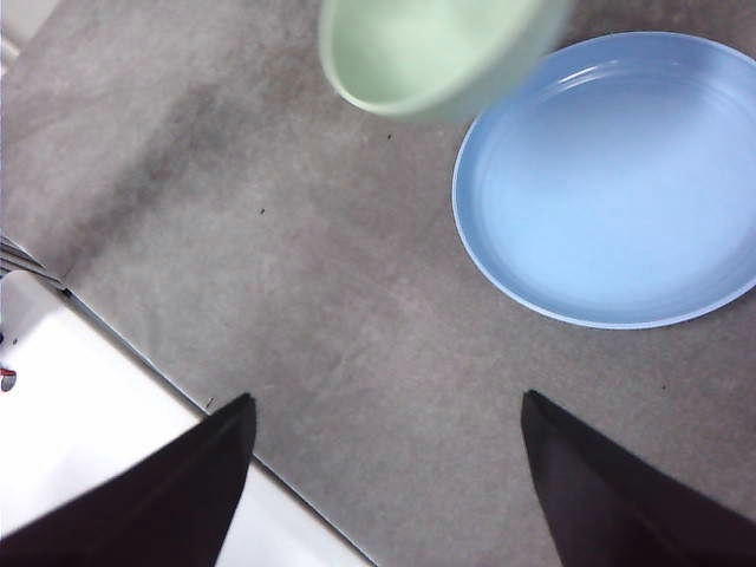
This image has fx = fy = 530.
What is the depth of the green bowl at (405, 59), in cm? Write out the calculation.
Real size ≈ 13.3 cm
Edge pixels: (321, 61), (536, 61)
Apparent size = 536 - 321 = 215 px
Distance = focal length × real size / apparent size = 530 × 13.3 / 215 = 32.8 cm
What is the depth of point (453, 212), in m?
0.381
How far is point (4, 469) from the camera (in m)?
0.447
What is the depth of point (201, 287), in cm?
44.1
